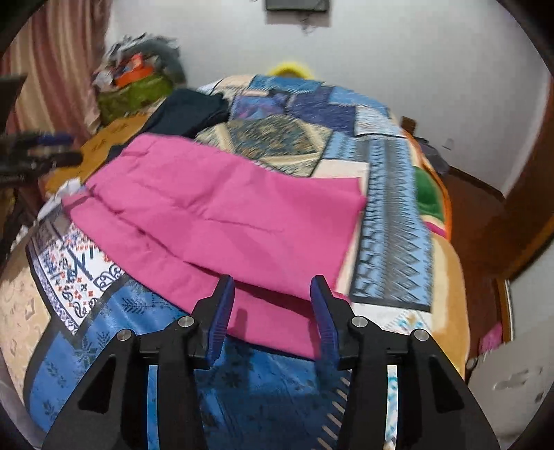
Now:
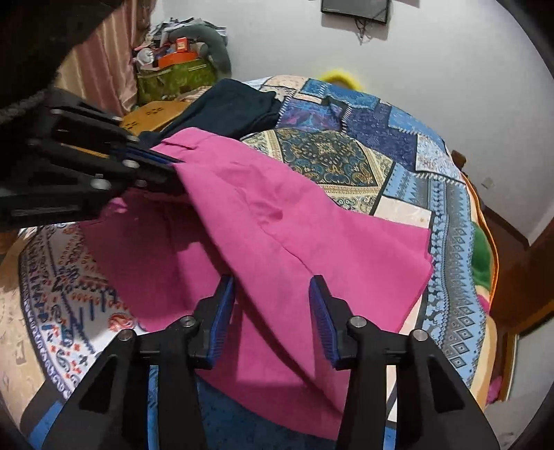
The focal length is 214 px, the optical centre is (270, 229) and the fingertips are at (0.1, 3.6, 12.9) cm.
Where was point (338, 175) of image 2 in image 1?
[280, 148]
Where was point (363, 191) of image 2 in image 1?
[303, 158]
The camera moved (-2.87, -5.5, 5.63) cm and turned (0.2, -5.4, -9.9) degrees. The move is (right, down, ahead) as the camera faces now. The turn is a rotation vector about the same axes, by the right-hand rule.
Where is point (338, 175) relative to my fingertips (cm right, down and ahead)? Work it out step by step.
Match in image 1: (280, 148)
Lens distortion: too large to triangulate
Estimated depth ~ 31.6 cm
Right of the camera ~ 10.7 cm
Down from the camera ~ -8.6 cm
From the fingertips = (right, down, depth) - fingertips = (10.7, -8.6, 31.6) - (0.1, 3.6, 12.9) = (10.6, -12.2, 18.7) cm
Would the fingertips close on that exact spot? no
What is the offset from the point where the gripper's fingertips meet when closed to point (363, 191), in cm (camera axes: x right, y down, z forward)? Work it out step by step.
Match in image 1: (303, 158)
Lens distortion: too large to triangulate
Estimated depth ~ 31.7 cm
Right of the camera ~ 14.8 cm
Down from the camera ~ -6.1 cm
From the fingertips = (right, down, depth) - fingertips = (14.8, -6.1, 31.7) - (0.1, 3.6, 12.9) = (14.7, -9.7, 18.8) cm
Would the fingertips close on that exact spot? no
